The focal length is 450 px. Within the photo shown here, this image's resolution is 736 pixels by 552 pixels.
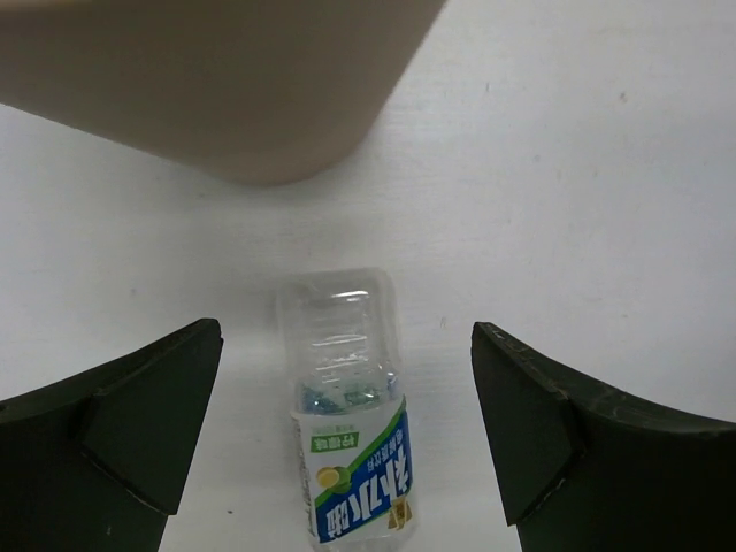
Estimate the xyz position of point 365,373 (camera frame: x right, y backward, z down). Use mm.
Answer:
(3, -250, 51)

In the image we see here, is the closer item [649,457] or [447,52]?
[649,457]

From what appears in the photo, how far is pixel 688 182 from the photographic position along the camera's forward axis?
0.293m

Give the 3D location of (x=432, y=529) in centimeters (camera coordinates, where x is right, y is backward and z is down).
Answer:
(5.0, -30.4, 16.9)

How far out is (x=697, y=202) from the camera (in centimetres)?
29.5

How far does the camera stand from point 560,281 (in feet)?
0.966

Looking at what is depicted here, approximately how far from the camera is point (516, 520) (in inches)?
4.18

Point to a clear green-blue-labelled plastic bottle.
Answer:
[349,461]

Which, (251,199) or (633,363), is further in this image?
(633,363)

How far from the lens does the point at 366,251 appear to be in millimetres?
286

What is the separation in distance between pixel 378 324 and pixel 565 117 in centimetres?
17.8

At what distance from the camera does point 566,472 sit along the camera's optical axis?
8.1cm

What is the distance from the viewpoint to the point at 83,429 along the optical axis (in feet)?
0.252

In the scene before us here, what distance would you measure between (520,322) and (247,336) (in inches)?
6.96

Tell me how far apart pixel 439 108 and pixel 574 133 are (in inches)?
3.49

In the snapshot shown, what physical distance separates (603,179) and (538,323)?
10.2cm

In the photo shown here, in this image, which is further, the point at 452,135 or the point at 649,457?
the point at 452,135

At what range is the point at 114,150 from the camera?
0.894ft
